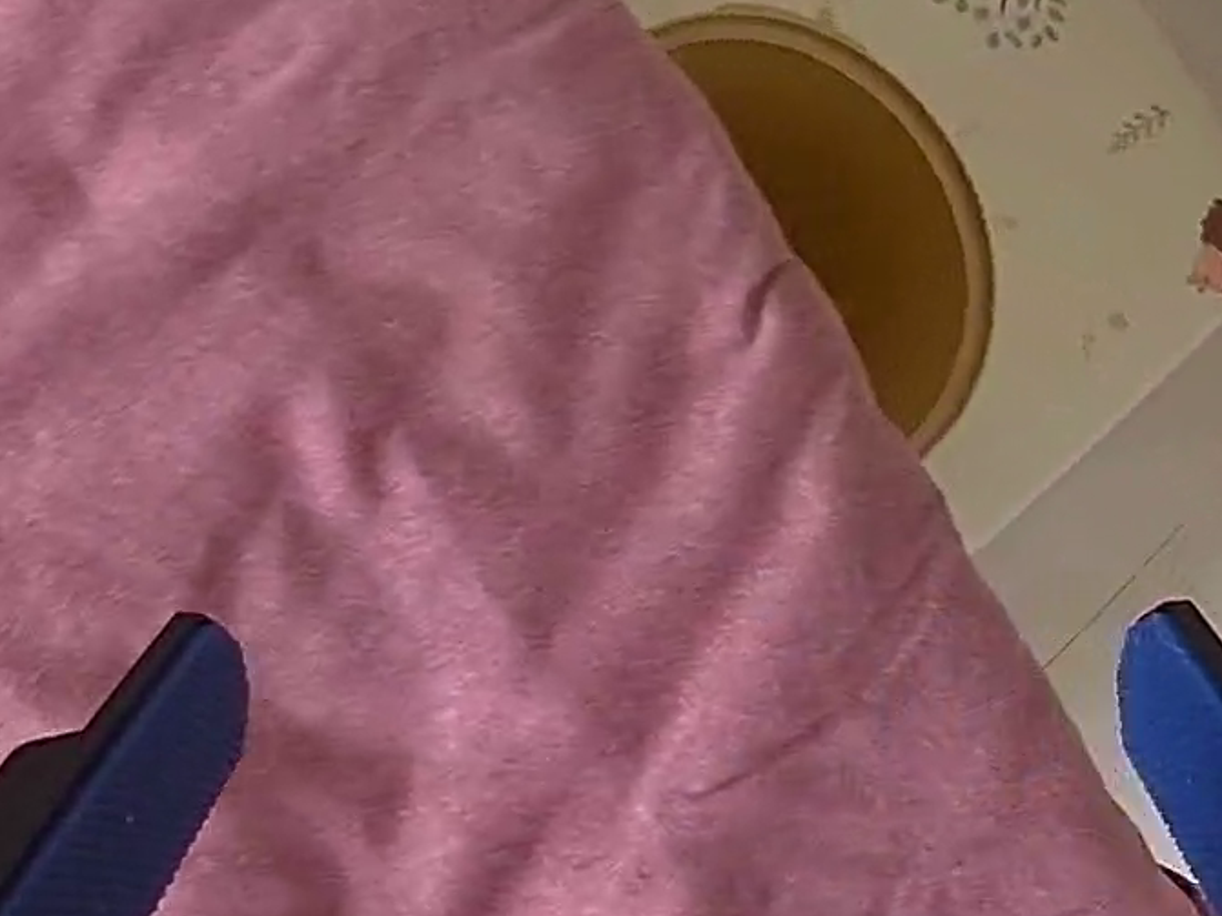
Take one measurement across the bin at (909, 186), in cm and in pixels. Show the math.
Physical size ≈ 25.3 cm
Edges: (751, 10), (979, 375)
Size in the image = √((979 − 751)² + (375 − 10)²) = 430 px
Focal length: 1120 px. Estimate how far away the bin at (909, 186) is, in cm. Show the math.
Distance from the camera = focal length × physical size ÷ size in the image = 1120 × 25.3 ÷ 430 = 65.9 cm
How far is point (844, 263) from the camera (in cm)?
78.2
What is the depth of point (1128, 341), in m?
1.04
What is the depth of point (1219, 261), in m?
1.12
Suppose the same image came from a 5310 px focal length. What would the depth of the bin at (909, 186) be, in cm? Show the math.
Distance from the camera = focal length × physical size ÷ size in the image = 5310 × 25.3 ÷ 430 = 312.4 cm
